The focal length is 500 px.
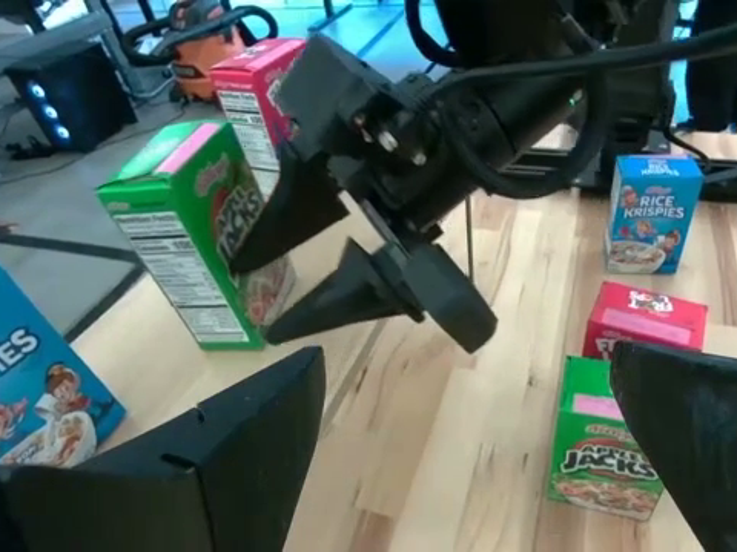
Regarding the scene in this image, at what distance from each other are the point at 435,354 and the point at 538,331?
4.18 inches

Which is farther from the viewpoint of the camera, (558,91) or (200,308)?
(200,308)

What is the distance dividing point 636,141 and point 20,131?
3595mm

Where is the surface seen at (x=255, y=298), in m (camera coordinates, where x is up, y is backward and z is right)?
(-0.014, -0.320, -0.070)

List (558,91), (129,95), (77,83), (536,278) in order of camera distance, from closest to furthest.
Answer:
(558,91) → (536,278) → (77,83) → (129,95)

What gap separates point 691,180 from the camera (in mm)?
432

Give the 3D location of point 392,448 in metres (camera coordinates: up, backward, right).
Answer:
(-0.146, -0.417, 0.021)

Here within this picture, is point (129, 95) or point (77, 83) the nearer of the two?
point (77, 83)

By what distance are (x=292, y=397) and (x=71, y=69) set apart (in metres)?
3.381

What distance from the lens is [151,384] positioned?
0.316 meters

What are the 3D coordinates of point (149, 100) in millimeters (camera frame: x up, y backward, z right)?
(1152, -3417, -1423)

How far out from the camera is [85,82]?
2929 millimetres

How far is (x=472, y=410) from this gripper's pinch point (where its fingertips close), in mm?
345

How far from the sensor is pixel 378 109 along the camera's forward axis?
188mm

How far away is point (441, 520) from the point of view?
0.364m

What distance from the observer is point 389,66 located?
3.130m

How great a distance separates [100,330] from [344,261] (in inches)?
8.49

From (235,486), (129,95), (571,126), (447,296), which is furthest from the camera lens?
(129,95)

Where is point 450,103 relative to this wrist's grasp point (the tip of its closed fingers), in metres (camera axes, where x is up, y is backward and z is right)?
(0.098, -0.113, 0.015)

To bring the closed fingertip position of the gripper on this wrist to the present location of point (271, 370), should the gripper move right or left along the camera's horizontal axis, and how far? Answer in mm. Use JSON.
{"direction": "left", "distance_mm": 39}

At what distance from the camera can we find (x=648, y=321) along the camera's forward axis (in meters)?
0.315

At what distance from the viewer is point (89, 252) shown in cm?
222.3

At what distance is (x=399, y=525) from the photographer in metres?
0.368

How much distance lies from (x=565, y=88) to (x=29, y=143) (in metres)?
3.528

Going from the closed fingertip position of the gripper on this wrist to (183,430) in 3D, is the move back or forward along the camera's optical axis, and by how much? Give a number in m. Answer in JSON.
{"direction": "back", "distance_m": 0.037}

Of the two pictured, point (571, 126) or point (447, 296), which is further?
point (571, 126)

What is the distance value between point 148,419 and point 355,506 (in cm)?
17.6
